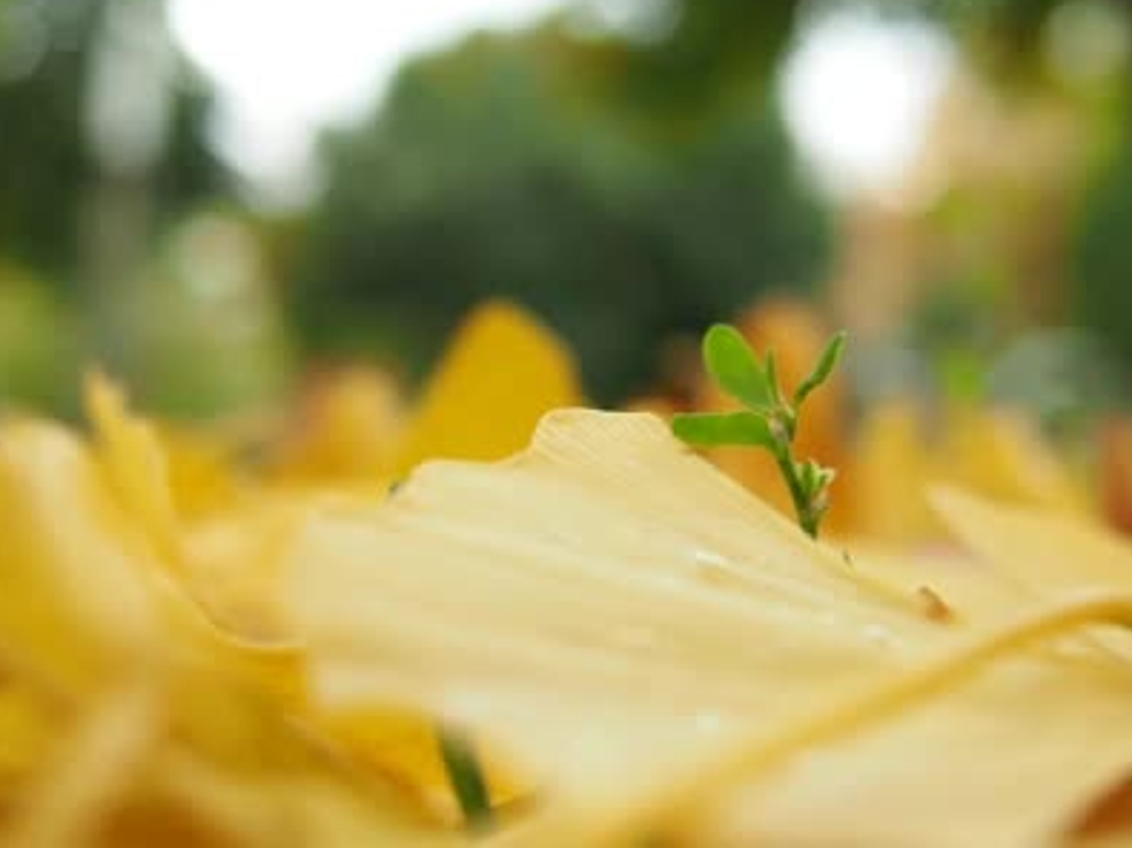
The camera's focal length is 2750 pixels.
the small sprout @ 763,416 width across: 1.4 cm
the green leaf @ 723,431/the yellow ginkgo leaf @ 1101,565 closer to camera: The green leaf
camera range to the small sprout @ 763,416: 21.1 cm
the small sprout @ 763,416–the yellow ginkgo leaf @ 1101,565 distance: 5.0 cm
